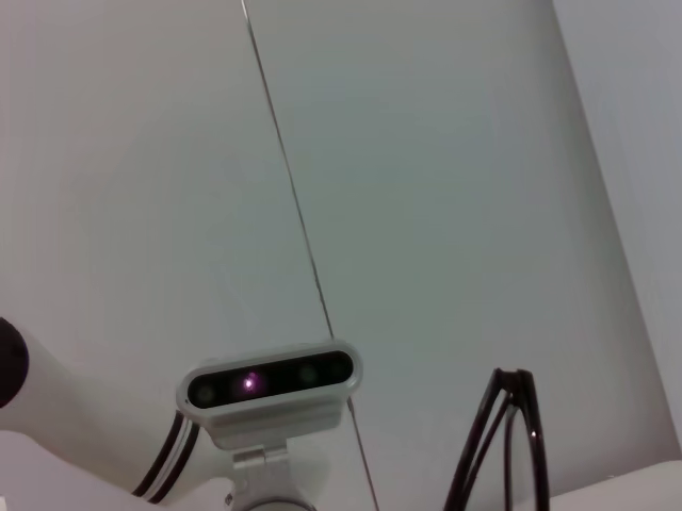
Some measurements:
Input: Quick one: depth of the surface at x=512, y=207?
A. 1550mm
B. 779mm
C. 3084mm
Output: B
Input: Quick one: depth of the surface at x=596, y=378?
A. 806mm
B. 1636mm
Output: A
Input: Quick one: depth of the surface at x=203, y=59?
A. 357mm
B. 707mm
C. 1401mm
Output: B
Input: Quick one: depth of the surface at x=561, y=456?
A. 802mm
B. 539mm
Output: A
